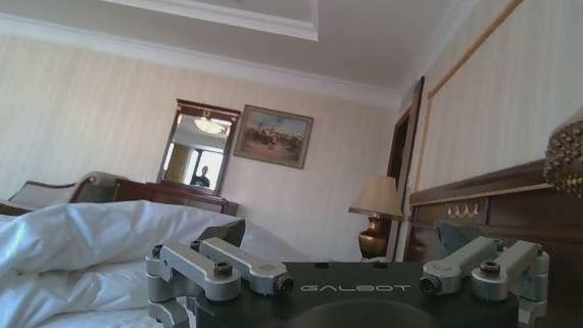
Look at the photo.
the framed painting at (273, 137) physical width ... 2.6 ft
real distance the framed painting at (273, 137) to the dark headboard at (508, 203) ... 11.2 ft
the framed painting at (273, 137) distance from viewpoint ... 14.8 ft
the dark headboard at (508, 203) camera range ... 4.4 ft
